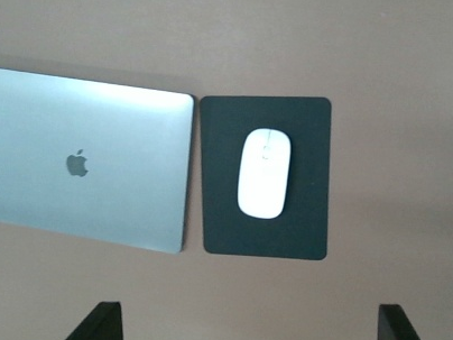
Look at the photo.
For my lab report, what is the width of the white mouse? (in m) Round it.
0.06 metres
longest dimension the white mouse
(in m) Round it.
0.11 metres
